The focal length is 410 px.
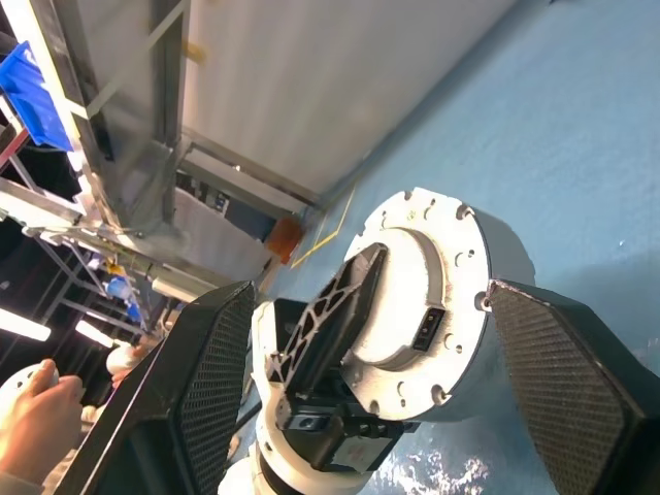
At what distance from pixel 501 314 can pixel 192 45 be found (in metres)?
0.816

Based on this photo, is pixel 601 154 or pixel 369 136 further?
pixel 369 136

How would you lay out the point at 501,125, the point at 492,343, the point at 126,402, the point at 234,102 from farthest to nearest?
the point at 234,102, the point at 501,125, the point at 492,343, the point at 126,402

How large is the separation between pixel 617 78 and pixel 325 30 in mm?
442

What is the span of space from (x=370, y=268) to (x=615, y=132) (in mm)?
226

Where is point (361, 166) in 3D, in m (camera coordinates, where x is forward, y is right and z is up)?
(0.861, 0.073, 0.172)

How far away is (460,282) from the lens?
120mm

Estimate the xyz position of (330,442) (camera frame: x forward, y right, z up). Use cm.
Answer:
(15.7, 0.2, -7.5)

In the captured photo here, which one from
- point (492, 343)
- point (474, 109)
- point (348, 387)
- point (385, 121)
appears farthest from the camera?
point (385, 121)

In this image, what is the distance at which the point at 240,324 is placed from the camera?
3.66 inches

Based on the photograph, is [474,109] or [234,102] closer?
[474,109]

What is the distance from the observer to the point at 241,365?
0.094 m

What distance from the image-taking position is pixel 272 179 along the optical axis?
1.033 m

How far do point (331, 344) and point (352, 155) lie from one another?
74.1 cm

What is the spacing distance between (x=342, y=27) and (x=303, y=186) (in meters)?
0.455

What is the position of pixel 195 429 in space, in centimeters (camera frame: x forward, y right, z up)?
(6.7, -2.1, -2.9)

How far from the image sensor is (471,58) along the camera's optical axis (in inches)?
21.98

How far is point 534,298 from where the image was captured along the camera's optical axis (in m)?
0.084

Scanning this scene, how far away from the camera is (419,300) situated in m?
0.123

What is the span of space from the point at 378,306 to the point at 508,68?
41.7cm

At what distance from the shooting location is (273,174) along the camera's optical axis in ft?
3.367

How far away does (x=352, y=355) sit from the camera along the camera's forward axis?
0.505 feet

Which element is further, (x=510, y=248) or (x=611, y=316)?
(x=611, y=316)
